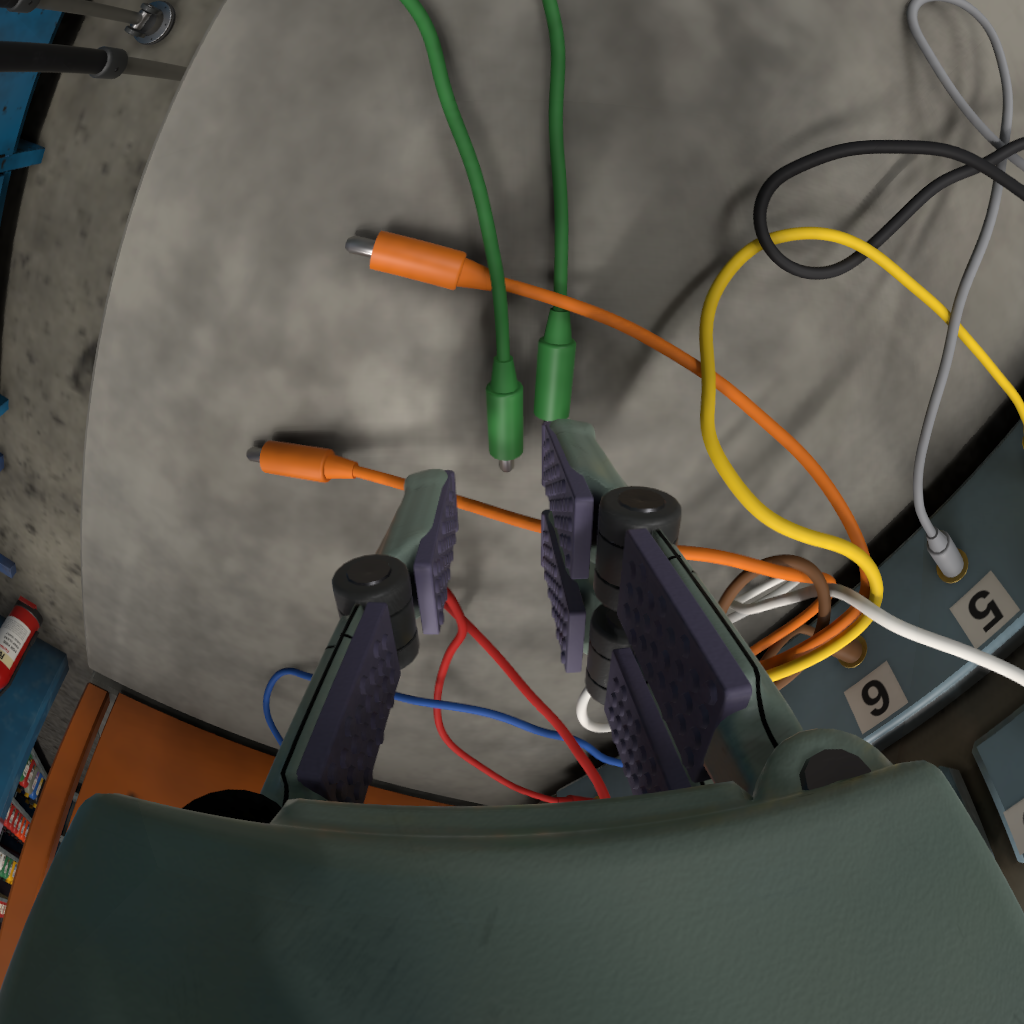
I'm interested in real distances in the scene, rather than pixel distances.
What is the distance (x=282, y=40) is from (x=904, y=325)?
23.6 cm

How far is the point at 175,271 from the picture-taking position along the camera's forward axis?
0.137 metres

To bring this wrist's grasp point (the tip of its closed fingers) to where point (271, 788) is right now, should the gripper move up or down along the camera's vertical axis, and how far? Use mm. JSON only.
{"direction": "down", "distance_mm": 32}

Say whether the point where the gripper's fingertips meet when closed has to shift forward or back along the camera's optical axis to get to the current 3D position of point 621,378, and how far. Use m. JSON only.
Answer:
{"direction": "forward", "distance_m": 0.042}

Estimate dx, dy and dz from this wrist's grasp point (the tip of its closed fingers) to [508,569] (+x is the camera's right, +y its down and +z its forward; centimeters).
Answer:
(0.1, 2.1, 9.5)

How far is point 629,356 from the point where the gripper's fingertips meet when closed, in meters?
0.079

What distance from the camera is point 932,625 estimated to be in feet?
0.580

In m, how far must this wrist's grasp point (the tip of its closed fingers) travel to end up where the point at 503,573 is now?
0.099

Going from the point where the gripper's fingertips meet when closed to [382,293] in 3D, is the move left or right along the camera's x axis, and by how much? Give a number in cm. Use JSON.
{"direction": "left", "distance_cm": 3.7}

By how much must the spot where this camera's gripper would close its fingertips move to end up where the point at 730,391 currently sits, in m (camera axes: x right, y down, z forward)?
(0.064, -0.038, 0.005)

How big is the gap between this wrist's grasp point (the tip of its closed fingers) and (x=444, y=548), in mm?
20

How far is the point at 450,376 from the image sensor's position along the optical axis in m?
0.169

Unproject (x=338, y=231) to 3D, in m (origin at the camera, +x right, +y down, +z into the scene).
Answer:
(-0.052, -0.084, 0.137)

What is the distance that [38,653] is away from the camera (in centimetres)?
159.8

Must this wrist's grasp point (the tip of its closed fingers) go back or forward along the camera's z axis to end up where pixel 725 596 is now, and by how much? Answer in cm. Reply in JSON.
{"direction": "forward", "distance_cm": 2.0}

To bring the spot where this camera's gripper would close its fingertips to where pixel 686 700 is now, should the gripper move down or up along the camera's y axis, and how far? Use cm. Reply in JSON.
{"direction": "down", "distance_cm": 1.9}

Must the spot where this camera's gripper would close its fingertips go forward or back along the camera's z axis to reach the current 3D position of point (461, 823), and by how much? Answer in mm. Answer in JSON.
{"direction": "back", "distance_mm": 91}

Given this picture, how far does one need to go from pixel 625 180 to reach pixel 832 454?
14.1 cm

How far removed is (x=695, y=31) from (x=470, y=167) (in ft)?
0.268

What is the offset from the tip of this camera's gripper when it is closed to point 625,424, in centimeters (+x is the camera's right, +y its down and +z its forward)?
(4.4, -3.5, 5.3)
